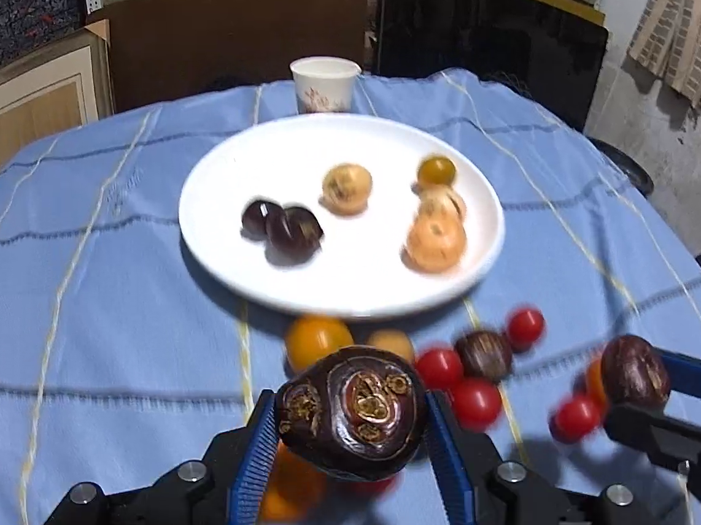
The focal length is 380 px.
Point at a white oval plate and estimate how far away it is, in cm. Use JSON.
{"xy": [357, 275], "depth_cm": 26.3}
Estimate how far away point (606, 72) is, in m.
1.121
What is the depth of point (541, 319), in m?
0.228
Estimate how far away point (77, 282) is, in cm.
24.6
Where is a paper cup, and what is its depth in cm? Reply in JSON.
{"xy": [323, 81], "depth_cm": 32.7}
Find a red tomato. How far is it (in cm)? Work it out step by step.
Pixel: (439, 367)
Endpoints: (430, 348), (451, 389)
Size in the image = √((451 − 430)² + (389 − 348)²) = 46 px
Actual size ≈ 2.6 cm
Distance = focal length × actual size / size in the image = 380 × 2.6 / 46 = 21.5 cm
